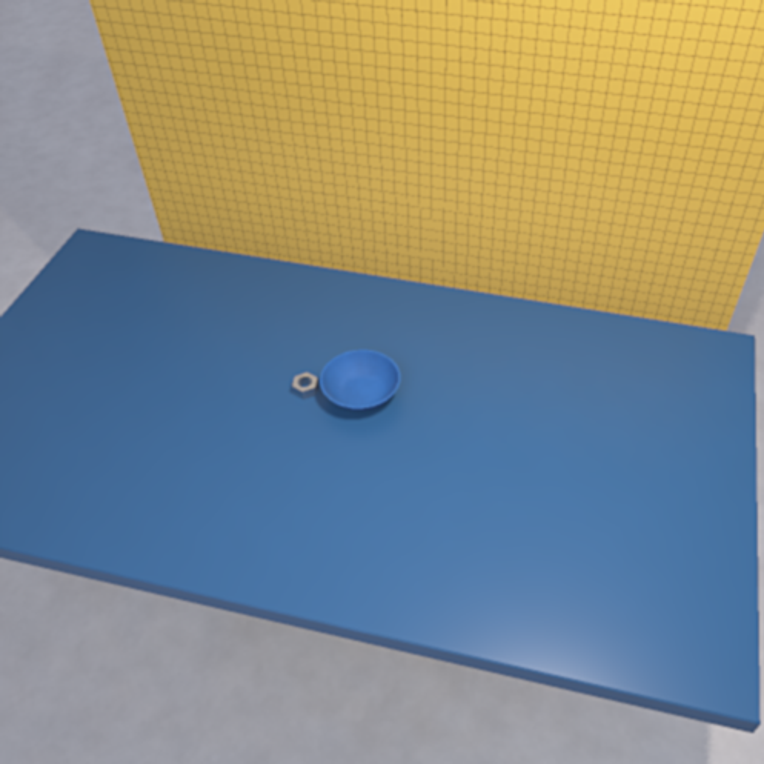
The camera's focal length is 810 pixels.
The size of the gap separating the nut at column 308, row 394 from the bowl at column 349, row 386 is 1.3 cm.
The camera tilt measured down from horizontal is 46 degrees.
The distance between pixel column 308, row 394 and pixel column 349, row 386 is 6.0 cm.
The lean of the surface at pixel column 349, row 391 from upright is 88 degrees.
